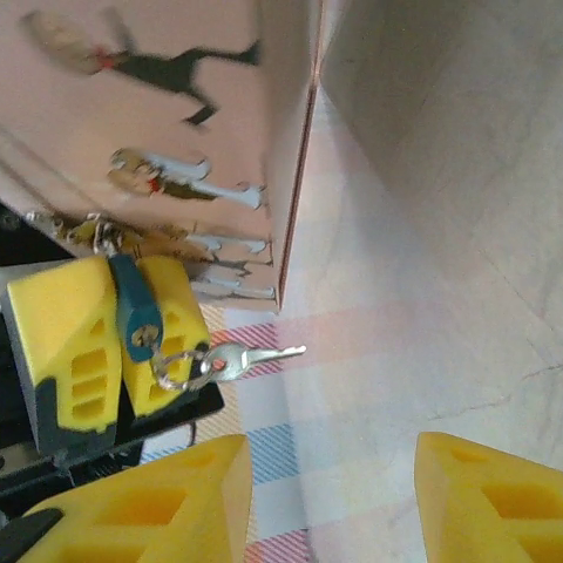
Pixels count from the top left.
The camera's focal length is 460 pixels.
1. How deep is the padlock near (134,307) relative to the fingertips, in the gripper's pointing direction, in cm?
Looks like 4.5 cm.
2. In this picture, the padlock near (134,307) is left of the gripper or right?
Should be left.
